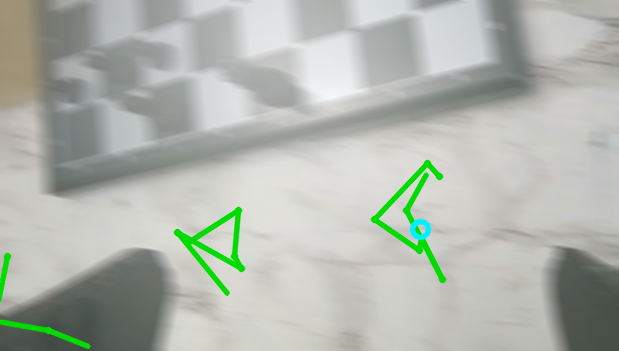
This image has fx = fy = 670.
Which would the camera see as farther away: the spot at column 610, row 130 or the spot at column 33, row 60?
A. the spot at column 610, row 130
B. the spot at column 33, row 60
B. the spot at column 33, row 60
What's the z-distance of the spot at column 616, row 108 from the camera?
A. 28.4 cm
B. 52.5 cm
A. 28.4 cm
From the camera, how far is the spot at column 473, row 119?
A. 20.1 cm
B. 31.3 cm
B. 31.3 cm
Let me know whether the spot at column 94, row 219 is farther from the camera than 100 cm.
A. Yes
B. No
B. No
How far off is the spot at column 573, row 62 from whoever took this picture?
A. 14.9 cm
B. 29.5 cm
B. 29.5 cm
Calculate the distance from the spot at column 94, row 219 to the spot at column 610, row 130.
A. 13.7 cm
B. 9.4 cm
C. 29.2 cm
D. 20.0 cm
C. 29.2 cm
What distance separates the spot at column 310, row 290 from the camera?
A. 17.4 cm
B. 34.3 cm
B. 34.3 cm
